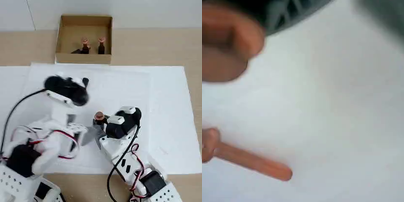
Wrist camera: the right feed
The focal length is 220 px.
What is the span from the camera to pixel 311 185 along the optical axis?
208mm

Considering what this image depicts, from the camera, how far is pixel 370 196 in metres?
0.19

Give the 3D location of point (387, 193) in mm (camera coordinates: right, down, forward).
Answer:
(73, 80, 185)

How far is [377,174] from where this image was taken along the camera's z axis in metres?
0.20

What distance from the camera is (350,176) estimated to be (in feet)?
0.67

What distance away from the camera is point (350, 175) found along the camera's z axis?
0.21 meters

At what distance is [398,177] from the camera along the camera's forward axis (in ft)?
0.63

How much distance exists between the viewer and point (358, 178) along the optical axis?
7.92 inches

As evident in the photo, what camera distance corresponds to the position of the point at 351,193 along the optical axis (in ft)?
0.63

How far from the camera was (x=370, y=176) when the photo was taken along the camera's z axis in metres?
0.20

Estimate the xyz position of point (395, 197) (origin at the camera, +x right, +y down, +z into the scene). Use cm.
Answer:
(7.8, 8.2, 18.1)
